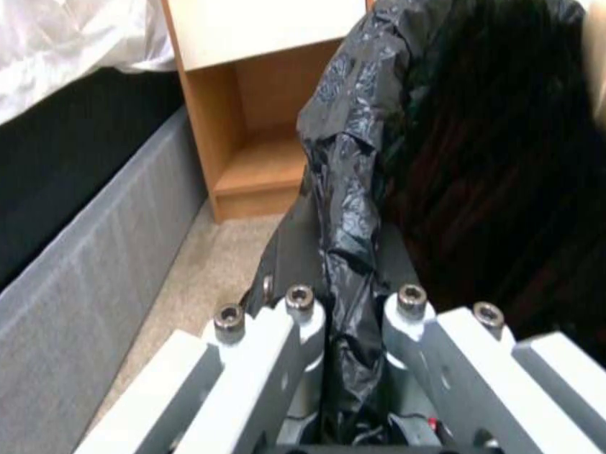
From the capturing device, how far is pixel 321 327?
91 millimetres

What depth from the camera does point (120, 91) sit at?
0.665 meters

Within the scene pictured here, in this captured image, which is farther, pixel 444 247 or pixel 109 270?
pixel 109 270

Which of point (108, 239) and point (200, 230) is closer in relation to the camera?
point (108, 239)

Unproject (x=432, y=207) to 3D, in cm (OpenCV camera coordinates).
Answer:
(6.6, -0.7, 17.8)

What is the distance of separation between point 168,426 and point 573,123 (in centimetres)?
19.7

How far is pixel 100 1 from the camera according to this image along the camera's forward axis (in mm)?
515

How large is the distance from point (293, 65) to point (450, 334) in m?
0.989

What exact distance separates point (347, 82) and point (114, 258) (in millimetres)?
570

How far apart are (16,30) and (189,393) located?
493 millimetres

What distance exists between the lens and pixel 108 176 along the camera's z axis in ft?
2.047

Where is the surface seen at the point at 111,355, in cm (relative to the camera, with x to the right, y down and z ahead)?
(-30.4, 15.3, 55.4)

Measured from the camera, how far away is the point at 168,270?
73.4 centimetres

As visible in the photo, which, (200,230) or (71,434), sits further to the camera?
(200,230)

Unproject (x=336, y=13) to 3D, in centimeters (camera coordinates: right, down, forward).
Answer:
(6.1, -29.1, 62.7)

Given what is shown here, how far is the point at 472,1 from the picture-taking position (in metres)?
0.128

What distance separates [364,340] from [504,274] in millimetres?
149

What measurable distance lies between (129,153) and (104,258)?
0.202 metres

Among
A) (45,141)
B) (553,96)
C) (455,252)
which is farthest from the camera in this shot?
(45,141)

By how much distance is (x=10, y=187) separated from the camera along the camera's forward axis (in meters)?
0.446

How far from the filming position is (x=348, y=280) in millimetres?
97

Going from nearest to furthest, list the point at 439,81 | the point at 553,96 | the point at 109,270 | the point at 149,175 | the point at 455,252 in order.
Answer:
the point at 439,81 < the point at 553,96 < the point at 455,252 < the point at 109,270 < the point at 149,175

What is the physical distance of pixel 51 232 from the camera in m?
0.504
